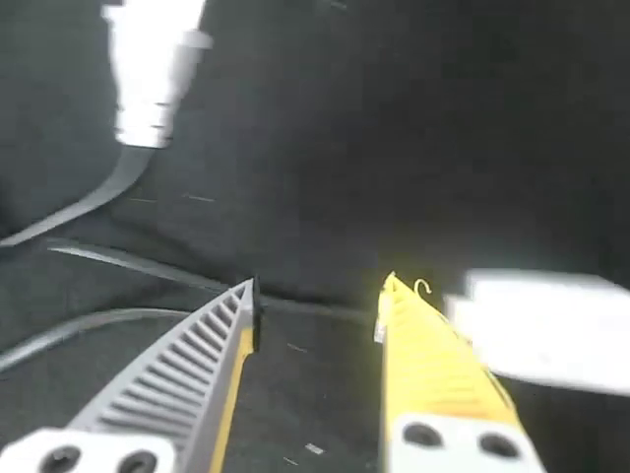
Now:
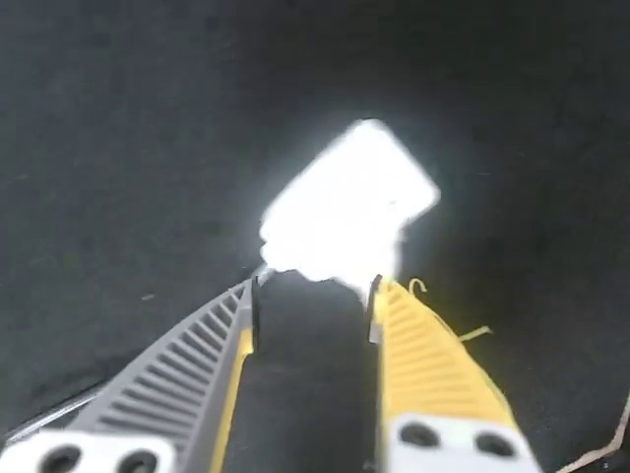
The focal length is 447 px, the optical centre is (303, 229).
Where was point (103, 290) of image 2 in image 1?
hidden
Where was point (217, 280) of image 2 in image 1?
[365, 351]
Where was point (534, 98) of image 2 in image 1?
out of view
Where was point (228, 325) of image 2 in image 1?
on the gripper
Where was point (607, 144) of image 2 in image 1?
out of view
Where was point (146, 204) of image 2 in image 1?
[330, 253]
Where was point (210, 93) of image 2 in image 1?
[438, 169]
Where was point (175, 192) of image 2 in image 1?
[363, 250]
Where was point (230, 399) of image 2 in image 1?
on the gripper
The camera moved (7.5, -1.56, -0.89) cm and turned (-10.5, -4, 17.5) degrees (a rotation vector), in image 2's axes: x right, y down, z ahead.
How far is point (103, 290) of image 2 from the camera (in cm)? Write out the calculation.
In image 1: hidden, so can't triangulate
Estimated depth ≈ 17.4 cm
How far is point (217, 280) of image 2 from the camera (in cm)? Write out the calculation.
In image 1: (365, 351)
Lens distortion: small
Corrected for the turn = (365, 351) rotated by (10.5, 4, -17.5) degrees = (416, 240)
Parallax in x = 416 − 217 = 199 px
Pixels from centre = 416 − 303 = 113 px
Depth = (focal length × move right − pixels from centre × move ahead) ÷ parallax = (447 × 7.5 − 113 × (-0.89)) ÷ 199 = (3352.5 − (-100.57)) ÷ 199 = 3453.07 ÷ 199 = 17.4 cm
